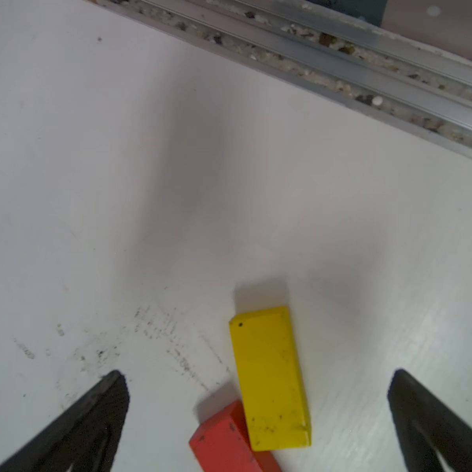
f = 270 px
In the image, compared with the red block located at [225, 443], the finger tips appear higher.
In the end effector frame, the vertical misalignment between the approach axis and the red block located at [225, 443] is 6 centimeters down.
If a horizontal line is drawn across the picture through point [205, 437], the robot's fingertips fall above it.
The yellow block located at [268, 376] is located 4 centimeters from the end effector's fingertips.
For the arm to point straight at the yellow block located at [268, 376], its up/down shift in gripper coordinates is 3 centimeters down.
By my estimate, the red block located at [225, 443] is 13 centimeters from the camera.
